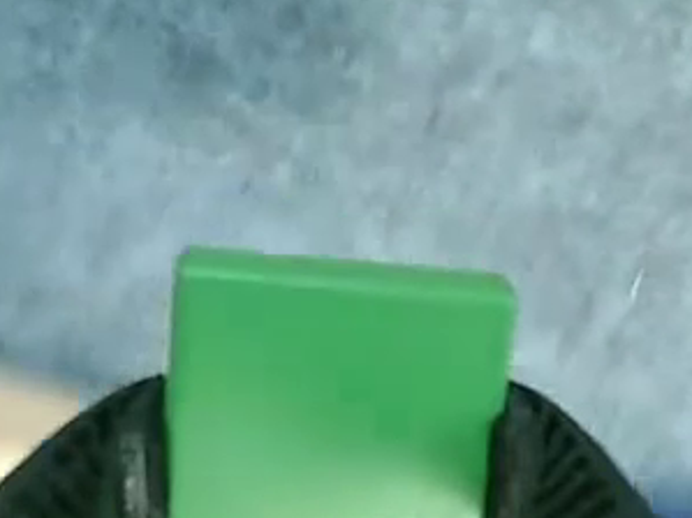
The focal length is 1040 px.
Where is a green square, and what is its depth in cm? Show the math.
Position in the image: (334, 385)
Edges: (167, 407), (490, 435)
Apparent size = sqrt((490 - 167)**2 + (435 - 407)**2) = 324 px
Real size ~ 3.5 cm
Depth = focal length * real size / apparent size = 1040 * 3.5 / 324 = 11.2 cm
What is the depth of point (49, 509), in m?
0.097
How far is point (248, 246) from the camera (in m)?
0.175
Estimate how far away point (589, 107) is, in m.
0.175
